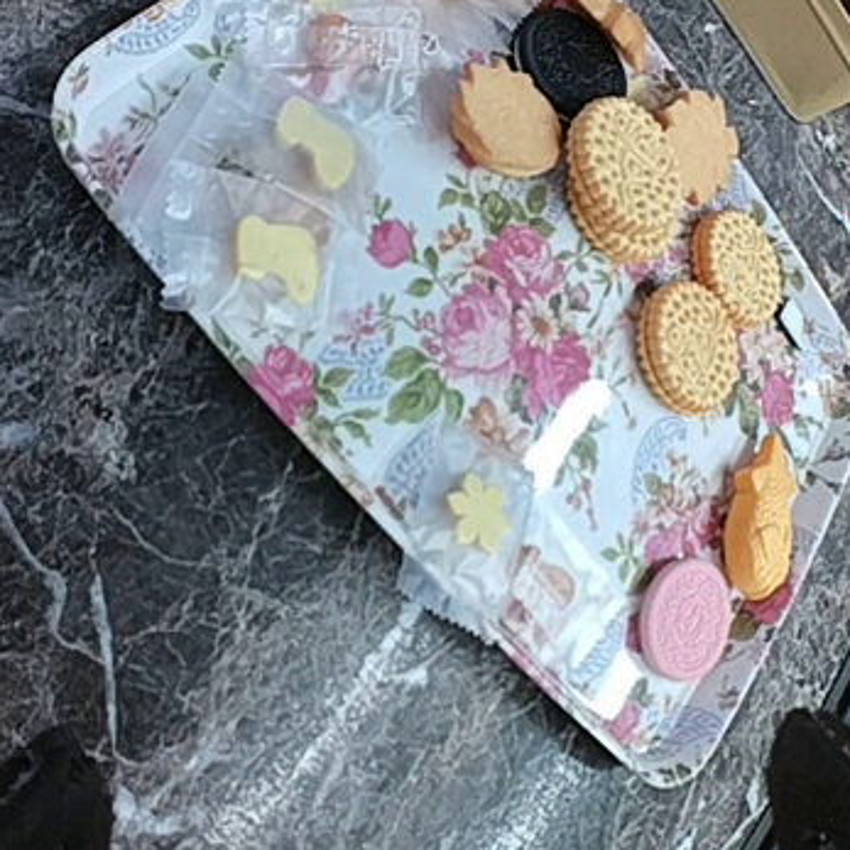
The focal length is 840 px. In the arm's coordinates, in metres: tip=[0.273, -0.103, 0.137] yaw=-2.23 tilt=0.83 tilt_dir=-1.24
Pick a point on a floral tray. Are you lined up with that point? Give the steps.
Floral tray: at (483, 314)
Going straight down, the gripper lands at: (186, 654)
Offset right in the image: about 0.089 m
Offset up in the image: about 0.098 m
Image right, in the arm's axes = (cos(yaw), sin(yaw)) = (cos(-2.23), sin(-2.23)) = (-0.612, -0.790)
Image up, in the arm's axes = (-sin(yaw), cos(yaw)) = (0.790, -0.612)
Move = offset right * image right + offset up * image up = 0.089 * (-0.612, -0.790) + 0.098 * (0.790, -0.612) = (0.023, -0.130) m
Goal = tip + move = (0.273, -0.103) + (0.023, -0.130) = (0.296, -0.233) m
Distance to move = sqrt(0.023^2 + (-0.130)^2) = 0.132 m
Lined up (within 0.02 m)? 0.132 >= 0.02, so no
